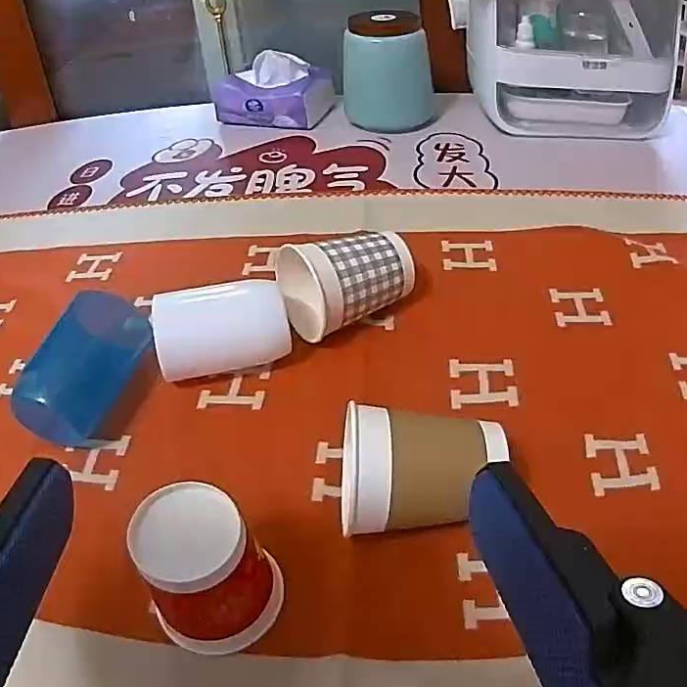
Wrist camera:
- If a hook dragged the white cup at [231, 327] horizontally until it reached the nearer side edge of the picture, would it move right or left?
- Left.
- If something struck the red paper cup at [214, 583] on its right as seen in the photo, would the red paper cup at [214, 583] move toward the middle or the edge of the frame?
- The edge.
- If a grayscale depth render shows close things white and distant things black, which would be whiter, the teal canister or the blue plastic cup at [95, 348]?
- The blue plastic cup.
- Suppose I rotate this shot 90° clockwise to make it portrait. Will the white cup at [231, 327] sit higher or lower in the frame than the teal canister?
- Higher.
- If someone looked at this image through the back of the sheet, on which side of the blue plastic cup at [95, 348] would they see the teal canister, right or left?
- Left.
- Would it be a mistake to say the blue plastic cup at [95, 348] is farther from the camera than the red paper cup at [214, 583]?
- No.
